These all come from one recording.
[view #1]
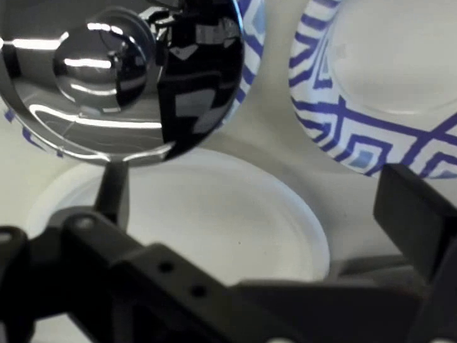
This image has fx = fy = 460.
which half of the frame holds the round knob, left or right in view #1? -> Left.
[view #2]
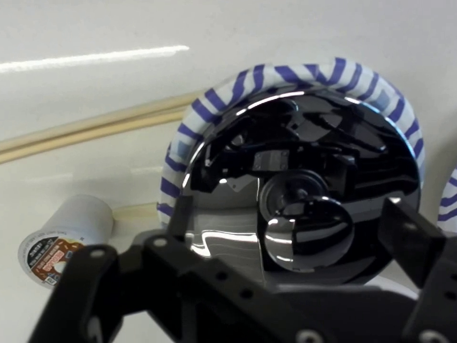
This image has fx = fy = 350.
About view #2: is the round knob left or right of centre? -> Right.
